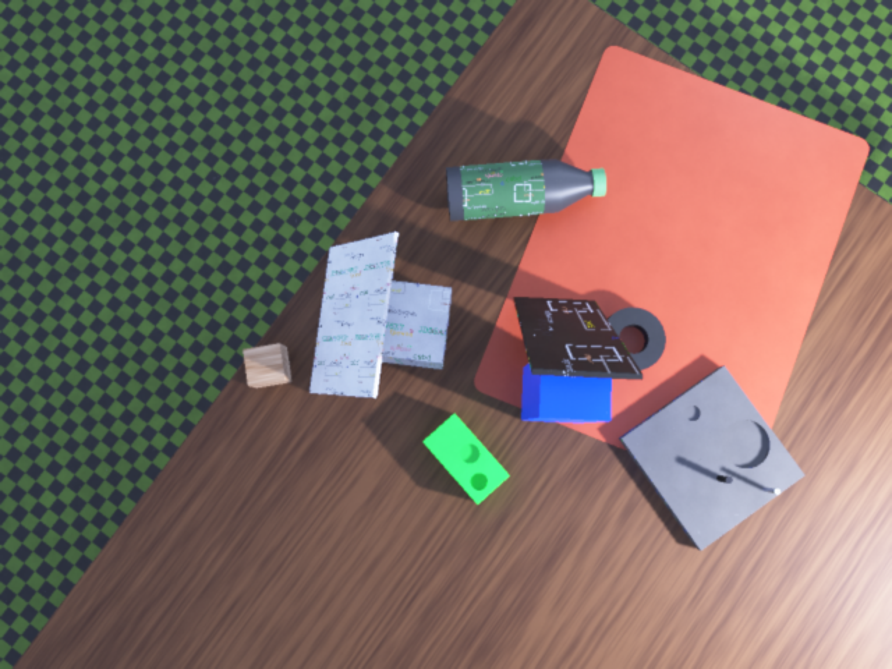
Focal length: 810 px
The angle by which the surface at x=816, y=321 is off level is 1°.
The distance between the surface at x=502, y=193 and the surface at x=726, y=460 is 37.1 cm.
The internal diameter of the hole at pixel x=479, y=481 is 1.8 cm.
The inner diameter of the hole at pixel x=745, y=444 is 5.2 cm.
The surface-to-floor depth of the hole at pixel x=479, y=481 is 0.8 cm.
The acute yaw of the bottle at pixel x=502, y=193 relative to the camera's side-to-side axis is 5°.
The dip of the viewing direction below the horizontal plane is 83°.
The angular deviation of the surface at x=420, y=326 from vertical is 90°.
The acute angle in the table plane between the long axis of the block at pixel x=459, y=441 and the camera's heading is 41°.
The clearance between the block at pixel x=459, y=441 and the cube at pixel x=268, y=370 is 15.8 cm.
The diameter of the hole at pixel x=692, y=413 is 1.7 cm.
